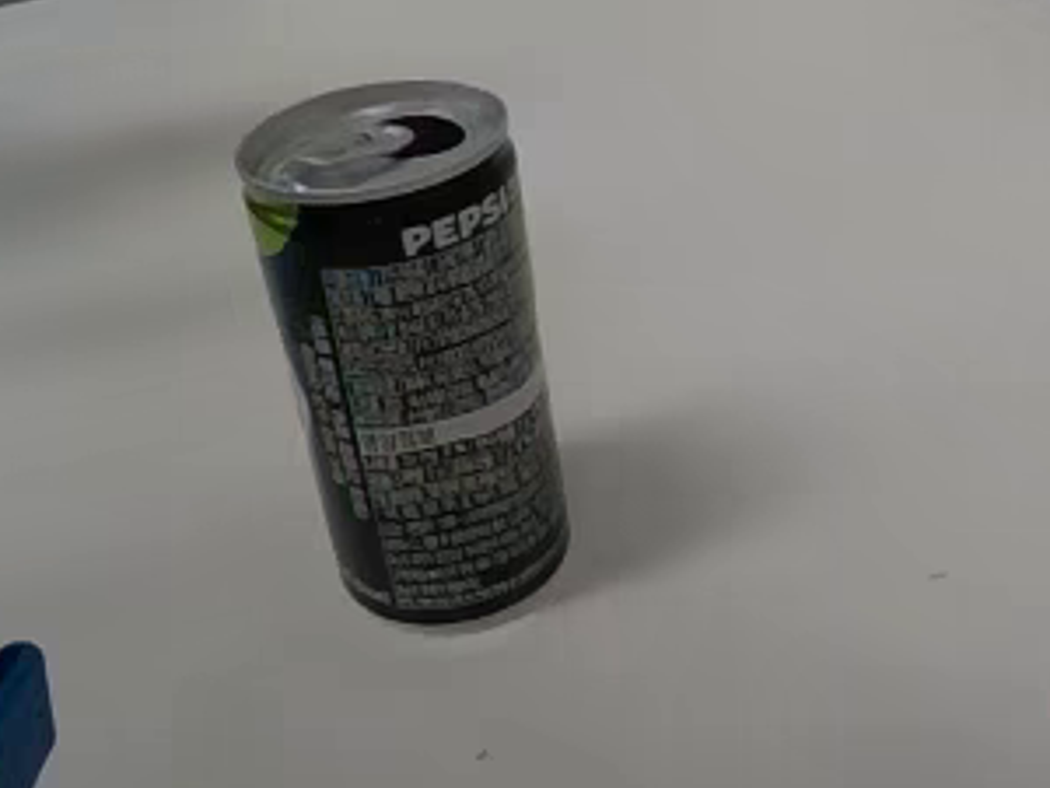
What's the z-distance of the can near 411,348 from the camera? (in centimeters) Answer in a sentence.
From the viewpoint of this photo, the can near 411,348 is 25.7 cm away.
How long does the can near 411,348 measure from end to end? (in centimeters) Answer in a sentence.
The longest side of the can near 411,348 is approximately 11.3 cm.
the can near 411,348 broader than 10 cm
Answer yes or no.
no
